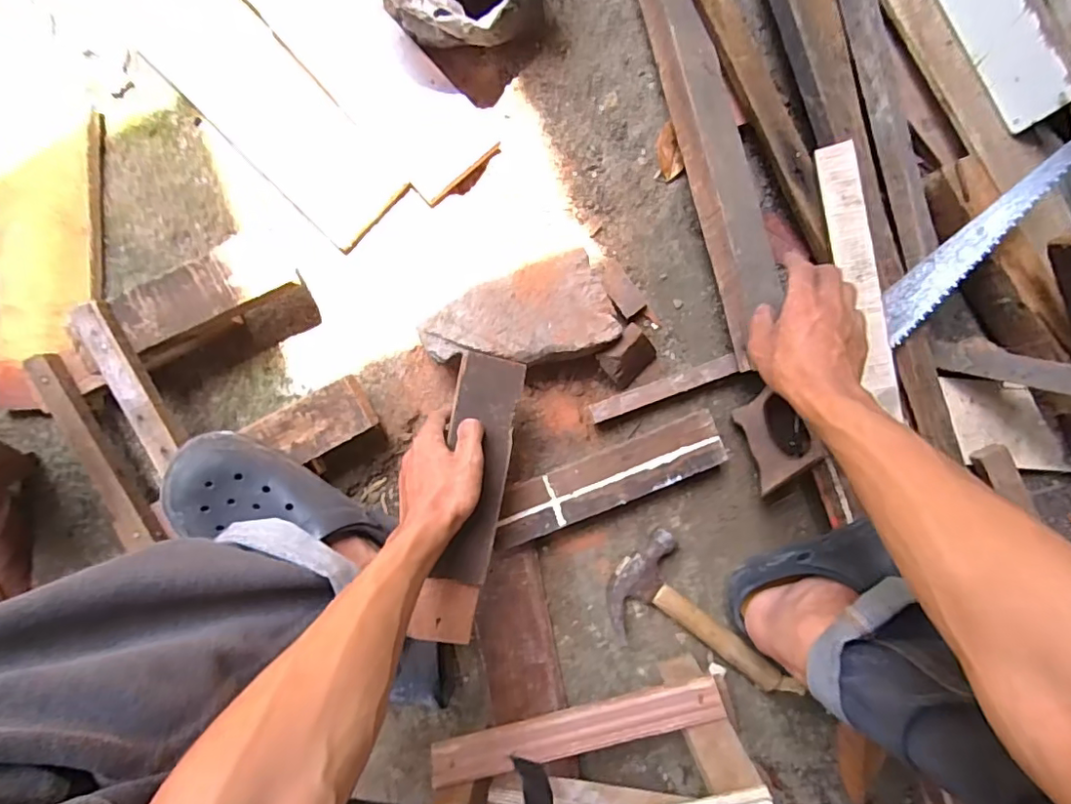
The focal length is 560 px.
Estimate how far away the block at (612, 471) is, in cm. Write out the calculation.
Opposite edges: (498, 524), (719, 434)
Physical size ≈ 25.7 cm
Size in the image = √((719 − 498)² + (524 − 434)²) = 239 px
Distance = focal length × physical size ÷ size in the image = 560 × 25.7 ÷ 239 = 60.2 cm
